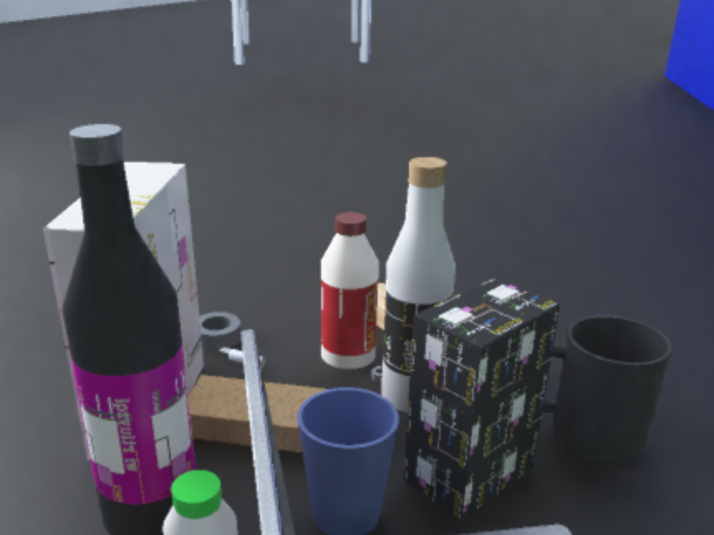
How much distance separates the camera from the bottle at (125, 350)? 472 mm.
How much distance separates the camera from the box at (477, 393)? 527 mm.
How much distance separates the camera from the cup at (347, 469)? 516 mm.
How much distance separates the camera from pixel (242, 390)? 681 mm.
How much distance separates the camera from pixel (212, 499)? 446 mm.
How much distance separates the camera from pixel (458, 350)? 527 mm.
Depth-wise, which is further back, pixel (358, 317) or pixel (95, 237)? Pixel (358, 317).
